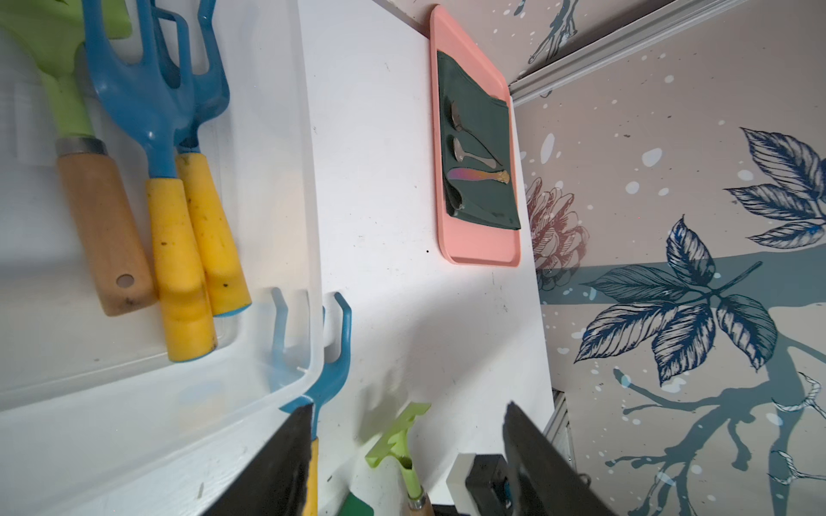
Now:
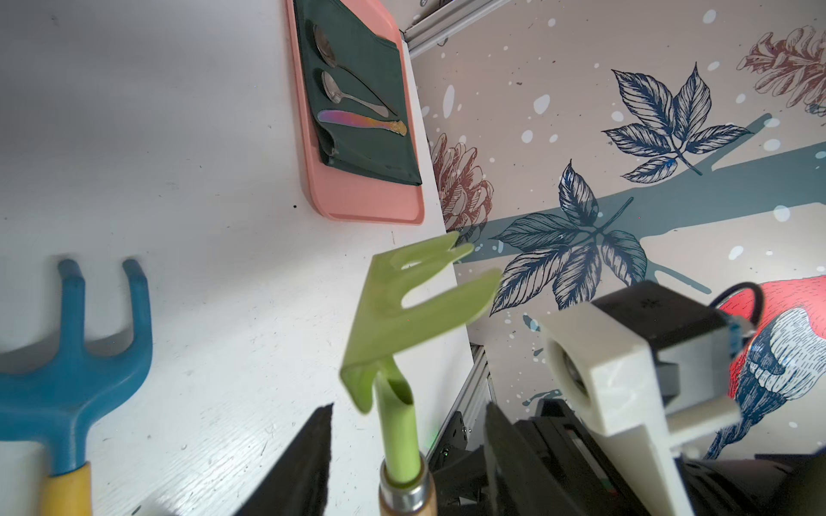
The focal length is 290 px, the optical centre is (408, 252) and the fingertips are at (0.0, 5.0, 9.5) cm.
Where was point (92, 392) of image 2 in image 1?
[324, 386]
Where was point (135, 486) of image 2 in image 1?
[330, 459]
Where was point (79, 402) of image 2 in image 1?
[318, 392]
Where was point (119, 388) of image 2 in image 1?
[334, 386]
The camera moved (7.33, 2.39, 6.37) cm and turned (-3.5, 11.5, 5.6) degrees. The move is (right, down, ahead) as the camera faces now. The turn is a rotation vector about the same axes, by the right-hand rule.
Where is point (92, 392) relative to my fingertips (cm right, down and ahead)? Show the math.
Match in image 1: (324, 386)
Lens distortion: small
Without the rotation = (324, 386) rotated by (3.5, -11.5, -5.6) degrees = (273, 385)
Parallax in x = 273 - 92 = 181 px
Pixels from centre = 273 - 408 = -135 px
Depth = (focal length * move right - pixels from centre * move ahead) / parallax = (290 * 7.33 - (-135) * 6.37) / 181 = (2125.7 - (-859.95)) / 181 = 2985.65 / 181 = 16.5 cm
Right of the camera: about -18.0 cm
Down from the camera: about 7.5 cm
Offset = (right, down, depth) - fingertips = (-18.0, 7.5, 16.5) - (0.0, 5.0, 9.5) = (-18.0, 2.5, 7.0) cm
If I closed now, would that point be between the fingertips? no
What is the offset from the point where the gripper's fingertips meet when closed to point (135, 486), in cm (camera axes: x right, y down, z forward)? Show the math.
Match in image 1: (330, 459)
Lens distortion: small
Without the rotation = (330, 459) rotated by (3.5, -11.5, -5.6) degrees = (289, 456)
Parallax in x = 289 - 135 = 154 px
Pixels from centre = 289 - 408 = -119 px
Depth = (focal length * move right - pixels from centre * move ahead) / parallax = (290 * 7.33 - (-119) * 6.37) / 154 = (2125.7 - (-758.03)) / 154 = 2883.73 / 154 = 18.7 cm
Right of the camera: about -17.6 cm
Down from the camera: about 14.2 cm
Offset = (right, down, depth) - fingertips = (-17.6, 14.2, 18.7) - (0.0, 5.0, 9.5) = (-17.6, 9.2, 9.2) cm
If I closed now, would that point be between the fingertips? no
